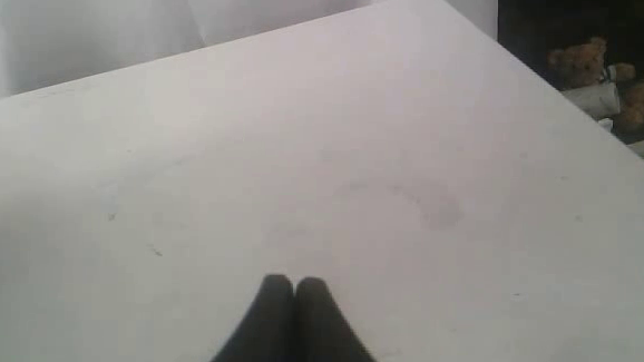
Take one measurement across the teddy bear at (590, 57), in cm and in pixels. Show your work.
Actual size ≈ 11.3 cm
Opposite edges: (588, 42), (594, 84)
Size in pixels = √((594 - 588)² + (84 - 42)²) = 42 px
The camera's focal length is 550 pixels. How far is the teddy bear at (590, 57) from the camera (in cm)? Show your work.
Depth = focal length × actual size / size in pixels = 550 × 11.3 / 42 = 148.0 cm
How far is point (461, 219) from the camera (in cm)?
36.3
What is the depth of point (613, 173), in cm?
36.9
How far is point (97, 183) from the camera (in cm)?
48.8
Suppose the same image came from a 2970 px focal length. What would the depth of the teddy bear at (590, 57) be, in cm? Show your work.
Depth = focal length × actual size / size in pixels = 2970 × 11.3 / 42 = 799.1 cm
